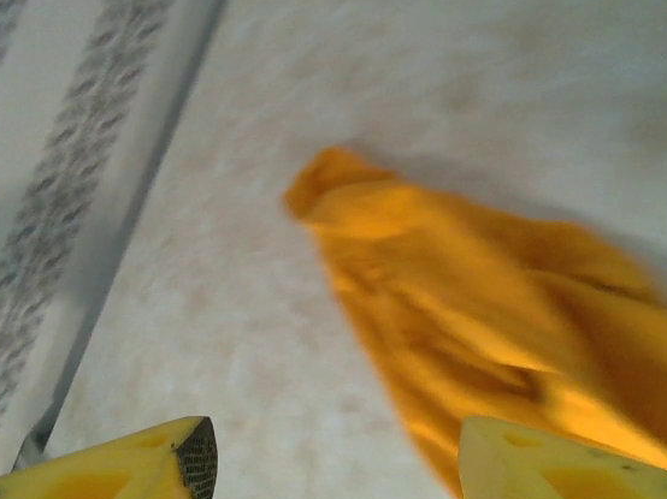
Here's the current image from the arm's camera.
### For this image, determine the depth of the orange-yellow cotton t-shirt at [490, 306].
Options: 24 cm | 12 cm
24 cm

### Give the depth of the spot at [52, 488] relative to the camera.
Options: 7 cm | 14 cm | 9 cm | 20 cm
7 cm

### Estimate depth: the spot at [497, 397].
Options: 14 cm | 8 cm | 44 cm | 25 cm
25 cm

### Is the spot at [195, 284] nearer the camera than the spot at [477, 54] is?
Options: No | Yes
No

